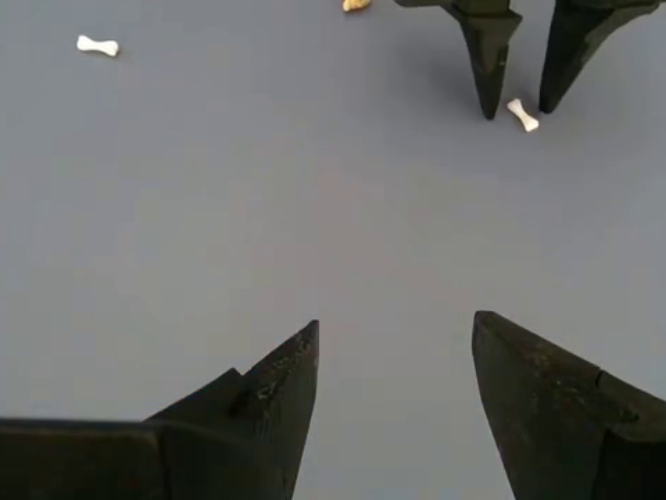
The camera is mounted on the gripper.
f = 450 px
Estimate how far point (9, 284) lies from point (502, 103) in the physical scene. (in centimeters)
31.6 cm
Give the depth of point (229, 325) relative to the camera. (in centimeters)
24.0 cm
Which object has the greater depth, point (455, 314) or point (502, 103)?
Point (502, 103)
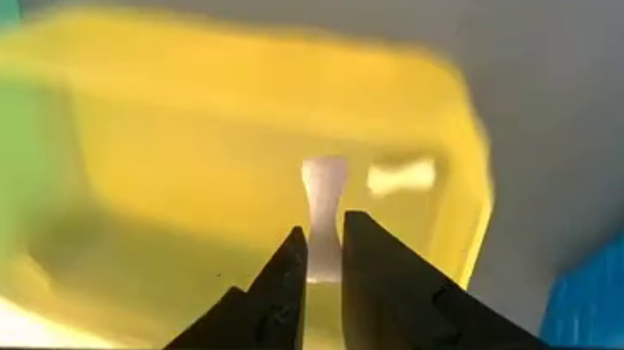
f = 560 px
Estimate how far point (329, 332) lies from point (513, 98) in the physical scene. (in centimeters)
12.3 cm
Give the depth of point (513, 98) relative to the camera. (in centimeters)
19.1 cm
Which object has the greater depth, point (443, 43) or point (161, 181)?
Point (161, 181)
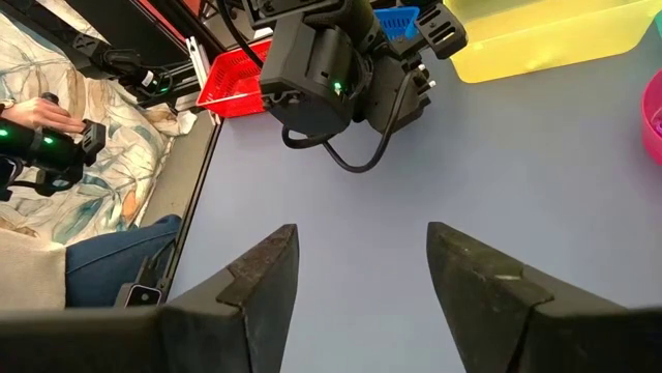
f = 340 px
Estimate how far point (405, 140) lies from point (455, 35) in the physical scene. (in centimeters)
14.3 cm
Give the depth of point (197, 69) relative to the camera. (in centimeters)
59.1 cm
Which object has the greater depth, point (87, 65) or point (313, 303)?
Point (87, 65)
